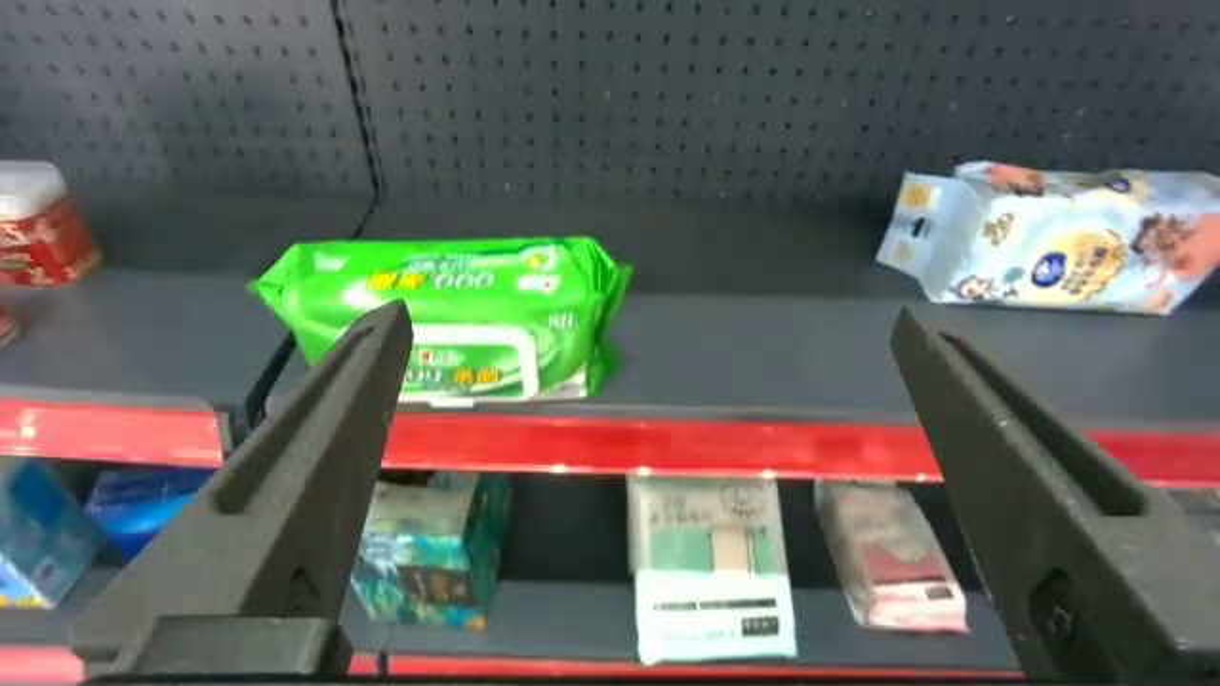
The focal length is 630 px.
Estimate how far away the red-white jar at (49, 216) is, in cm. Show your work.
Actual span ≈ 9.5 cm
Endpoints: (49, 164), (49, 284)
Apparent span = 284 - 164 = 120 px
Distance = focal length × actual span / apparent span = 630 × 9.5 / 120 = 49.9 cm
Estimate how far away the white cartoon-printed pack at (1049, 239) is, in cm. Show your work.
Actual span ≈ 10.7 cm
Endpoints: (1046, 308), (1052, 171)
Apparent span = √((1052 - 1046)² + (308 - 171)²) = 137 px
Distance = focal length × actual span / apparent span = 630 × 10.7 / 137 = 49.2 cm
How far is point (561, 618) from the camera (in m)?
0.720
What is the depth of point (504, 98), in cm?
60.0
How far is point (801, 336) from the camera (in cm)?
48.7
